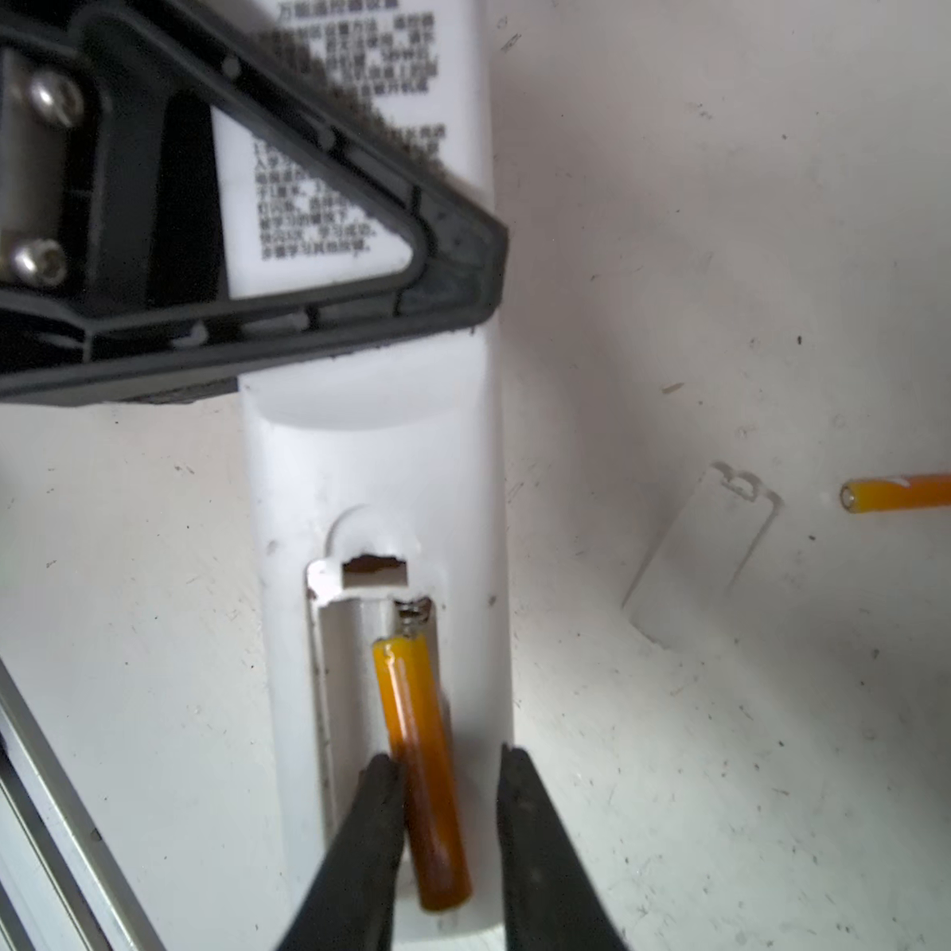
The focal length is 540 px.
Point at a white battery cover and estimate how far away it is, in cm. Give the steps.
Location: (699, 562)
Edge pixels: (659, 645), (755, 478)
Span in the image = sqrt((755 - 659)**2 + (645 - 478)**2) = 193 px
Physical span ~ 6.6 cm
Distance = focal length * physical span / span in the image = 540 * 6.6 / 193 = 18.5 cm
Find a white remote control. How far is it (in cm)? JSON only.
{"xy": [376, 462], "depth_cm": 9.5}
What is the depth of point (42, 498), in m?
0.248
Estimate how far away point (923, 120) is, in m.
0.198
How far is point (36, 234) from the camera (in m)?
0.077
